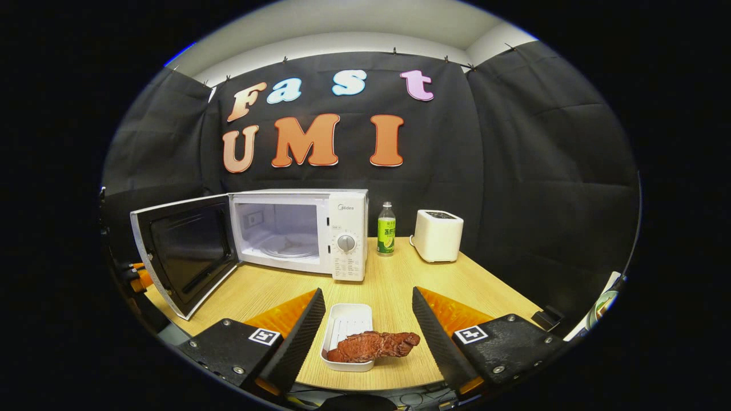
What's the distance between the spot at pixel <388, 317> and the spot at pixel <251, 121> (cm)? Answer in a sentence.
The 3D distance between the spot at pixel <388, 317> and the spot at pixel <251, 121> comes to 116.8 cm.

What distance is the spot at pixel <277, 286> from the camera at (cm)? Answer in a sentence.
Judging by eye, the spot at pixel <277, 286> is 38.2 cm from the camera.

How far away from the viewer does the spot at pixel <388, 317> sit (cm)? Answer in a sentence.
The spot at pixel <388, 317> is at a depth of 29.8 cm.

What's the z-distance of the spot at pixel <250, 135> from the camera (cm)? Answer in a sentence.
In this image, the depth of the spot at pixel <250, 135> is roughly 77.7 cm.

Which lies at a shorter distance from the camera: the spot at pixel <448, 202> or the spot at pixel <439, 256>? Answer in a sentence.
Depth-wise, of the spot at pixel <448, 202> and the spot at pixel <439, 256>, the nearer is the spot at pixel <439, 256>.

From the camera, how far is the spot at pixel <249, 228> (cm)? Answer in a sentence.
The distance between the lens and the spot at pixel <249, 228> is 52.5 cm.

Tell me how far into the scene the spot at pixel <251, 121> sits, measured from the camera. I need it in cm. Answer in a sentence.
The depth of the spot at pixel <251, 121> is 76.4 cm.

